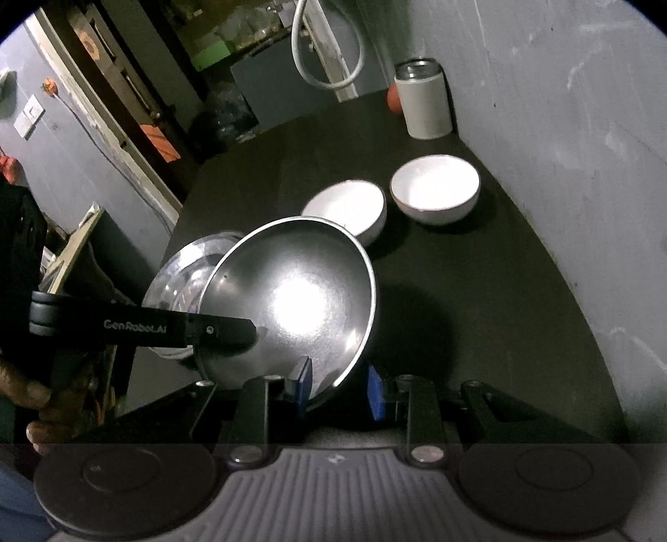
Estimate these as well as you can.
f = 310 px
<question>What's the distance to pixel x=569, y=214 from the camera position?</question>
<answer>Roughly 18.0 centimeters</answer>
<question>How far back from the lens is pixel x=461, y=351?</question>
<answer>Roughly 21.2 centimeters</answer>
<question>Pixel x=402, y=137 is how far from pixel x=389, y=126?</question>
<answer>Roughly 4.8 centimeters</answer>
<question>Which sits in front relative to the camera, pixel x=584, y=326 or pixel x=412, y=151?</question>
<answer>Pixel x=584, y=326</answer>
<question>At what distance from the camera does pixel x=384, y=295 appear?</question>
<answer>Roughly 26.3 centimeters</answer>
